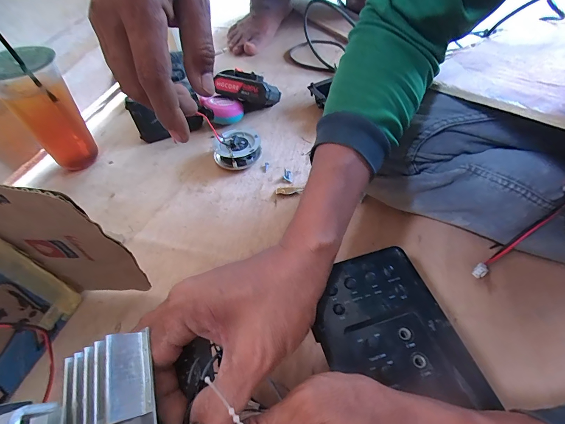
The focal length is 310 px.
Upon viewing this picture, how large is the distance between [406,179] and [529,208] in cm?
12.5

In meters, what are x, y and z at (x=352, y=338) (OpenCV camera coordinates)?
(0.058, 0.106, 0.257)

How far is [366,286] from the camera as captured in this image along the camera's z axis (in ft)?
0.931

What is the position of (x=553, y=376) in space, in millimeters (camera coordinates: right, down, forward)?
(245, 149, 279)

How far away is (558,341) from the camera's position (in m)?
0.296

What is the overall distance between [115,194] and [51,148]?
11.6 centimetres

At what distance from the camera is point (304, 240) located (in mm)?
210

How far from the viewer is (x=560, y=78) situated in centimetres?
29.4

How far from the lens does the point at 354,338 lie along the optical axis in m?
0.258

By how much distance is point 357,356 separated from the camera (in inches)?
9.84

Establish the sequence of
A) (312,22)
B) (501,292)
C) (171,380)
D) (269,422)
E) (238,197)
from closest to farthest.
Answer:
(269,422), (171,380), (501,292), (238,197), (312,22)

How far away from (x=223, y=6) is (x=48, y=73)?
0.692 metres

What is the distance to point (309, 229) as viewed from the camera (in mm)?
217

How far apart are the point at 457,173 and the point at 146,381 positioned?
325mm

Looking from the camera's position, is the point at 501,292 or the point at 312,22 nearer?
the point at 501,292

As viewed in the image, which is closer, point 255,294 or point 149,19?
point 255,294

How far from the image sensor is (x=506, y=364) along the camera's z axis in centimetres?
28.8

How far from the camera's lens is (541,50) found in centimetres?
34.4

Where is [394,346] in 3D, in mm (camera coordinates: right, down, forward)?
(92, 111, 255)

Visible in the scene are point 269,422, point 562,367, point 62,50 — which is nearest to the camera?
point 269,422

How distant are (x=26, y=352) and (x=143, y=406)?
0.201 metres

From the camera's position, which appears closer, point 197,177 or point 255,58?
point 197,177

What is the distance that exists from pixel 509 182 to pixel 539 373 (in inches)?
7.10
